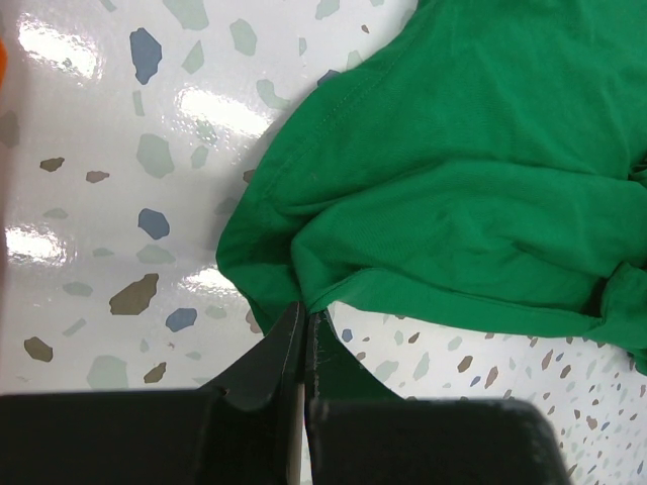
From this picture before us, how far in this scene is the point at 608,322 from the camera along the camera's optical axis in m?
0.35

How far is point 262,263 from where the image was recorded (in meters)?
0.21

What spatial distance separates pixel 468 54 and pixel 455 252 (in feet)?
0.41

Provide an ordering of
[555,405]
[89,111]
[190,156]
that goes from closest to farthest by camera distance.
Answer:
[89,111], [190,156], [555,405]

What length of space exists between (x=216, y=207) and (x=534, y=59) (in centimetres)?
23.5

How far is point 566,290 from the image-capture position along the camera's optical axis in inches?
13.39

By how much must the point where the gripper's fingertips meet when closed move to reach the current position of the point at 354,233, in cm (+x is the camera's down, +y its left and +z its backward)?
(-3.1, -2.2, -7.5)

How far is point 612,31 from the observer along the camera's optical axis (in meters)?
0.29

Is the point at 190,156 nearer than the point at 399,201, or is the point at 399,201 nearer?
the point at 190,156

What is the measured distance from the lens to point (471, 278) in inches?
11.15

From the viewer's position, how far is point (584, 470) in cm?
45.2

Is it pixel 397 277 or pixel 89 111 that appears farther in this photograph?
pixel 397 277

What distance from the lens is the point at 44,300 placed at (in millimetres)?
172

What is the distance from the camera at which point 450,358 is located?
301 millimetres

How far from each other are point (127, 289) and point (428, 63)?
20.3 cm

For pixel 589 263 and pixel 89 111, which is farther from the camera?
pixel 589 263

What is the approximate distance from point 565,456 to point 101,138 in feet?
1.69

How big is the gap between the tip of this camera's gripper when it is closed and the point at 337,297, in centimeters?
6.7

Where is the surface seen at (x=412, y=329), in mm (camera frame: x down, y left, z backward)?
(59, -58, -276)

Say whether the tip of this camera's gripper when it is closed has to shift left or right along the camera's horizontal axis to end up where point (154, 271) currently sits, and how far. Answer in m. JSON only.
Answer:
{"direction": "left", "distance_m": 0.077}

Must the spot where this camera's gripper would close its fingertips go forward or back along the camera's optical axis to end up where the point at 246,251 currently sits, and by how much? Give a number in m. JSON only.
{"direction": "forward", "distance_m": 0.056}

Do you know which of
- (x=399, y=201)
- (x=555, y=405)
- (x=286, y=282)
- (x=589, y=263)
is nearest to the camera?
(x=286, y=282)

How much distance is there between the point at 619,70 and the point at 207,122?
0.32 meters

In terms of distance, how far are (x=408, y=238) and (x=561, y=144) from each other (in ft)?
0.50

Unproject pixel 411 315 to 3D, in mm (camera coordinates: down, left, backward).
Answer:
(47, -55, -263)

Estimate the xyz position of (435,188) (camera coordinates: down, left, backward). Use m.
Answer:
(-0.036, -0.065, -0.244)

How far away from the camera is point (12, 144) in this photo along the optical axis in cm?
15.5
